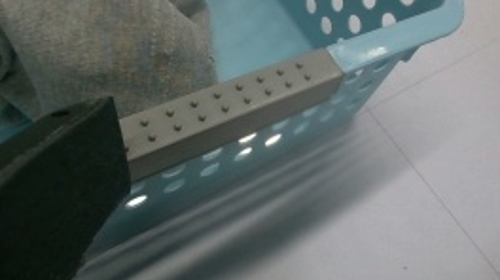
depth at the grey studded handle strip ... 4.0 inches.
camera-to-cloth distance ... 4.8 inches.
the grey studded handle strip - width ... 0.6 inches.
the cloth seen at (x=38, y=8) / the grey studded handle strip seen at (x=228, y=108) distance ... 2.8 inches.
